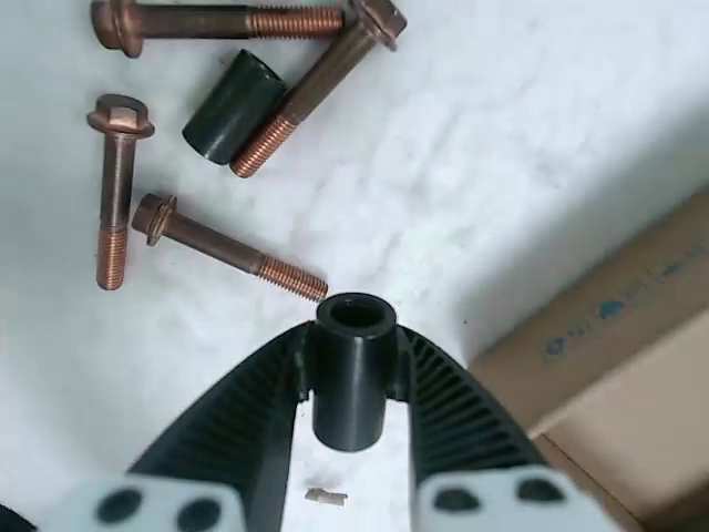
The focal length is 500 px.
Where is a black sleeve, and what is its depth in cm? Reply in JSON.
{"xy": [355, 382], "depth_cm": 12.2}
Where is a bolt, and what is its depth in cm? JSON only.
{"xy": [321, 83], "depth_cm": 15.2}
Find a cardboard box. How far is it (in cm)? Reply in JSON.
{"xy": [618, 362], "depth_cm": 15.5}
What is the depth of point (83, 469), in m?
0.237
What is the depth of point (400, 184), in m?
0.177
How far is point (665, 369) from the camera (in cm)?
20.6
